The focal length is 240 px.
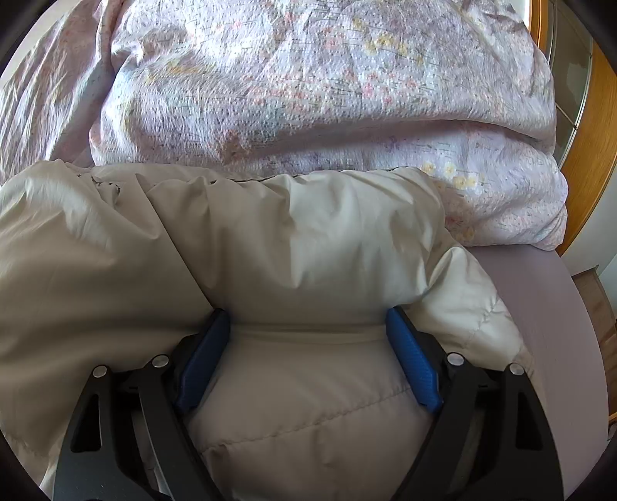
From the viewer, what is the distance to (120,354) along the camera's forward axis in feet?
0.217

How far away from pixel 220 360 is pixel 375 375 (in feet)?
0.217

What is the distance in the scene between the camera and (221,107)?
14.4 cm

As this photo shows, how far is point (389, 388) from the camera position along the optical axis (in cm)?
8.2

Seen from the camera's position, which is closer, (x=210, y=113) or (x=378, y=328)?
(x=378, y=328)

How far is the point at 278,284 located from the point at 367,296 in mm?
41

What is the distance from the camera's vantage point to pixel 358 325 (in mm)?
112

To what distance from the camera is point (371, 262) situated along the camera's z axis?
10.1 cm

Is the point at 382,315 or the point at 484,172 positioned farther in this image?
the point at 484,172

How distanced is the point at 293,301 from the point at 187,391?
0.191ft

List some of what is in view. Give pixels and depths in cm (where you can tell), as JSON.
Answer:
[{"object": "lilac sheet", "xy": [540, 308]}, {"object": "crumpled pink floral duvet", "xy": [309, 96], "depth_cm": 14.5}]

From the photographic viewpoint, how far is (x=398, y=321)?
97mm

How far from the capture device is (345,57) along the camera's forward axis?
113 mm

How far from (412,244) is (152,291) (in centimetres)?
11.6

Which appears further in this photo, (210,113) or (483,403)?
(210,113)

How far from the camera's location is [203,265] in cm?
9.8

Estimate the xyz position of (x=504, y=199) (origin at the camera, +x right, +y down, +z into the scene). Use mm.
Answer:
(178, -48, 156)

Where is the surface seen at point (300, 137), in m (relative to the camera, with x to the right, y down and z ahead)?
(-0.006, -0.087, 0.165)
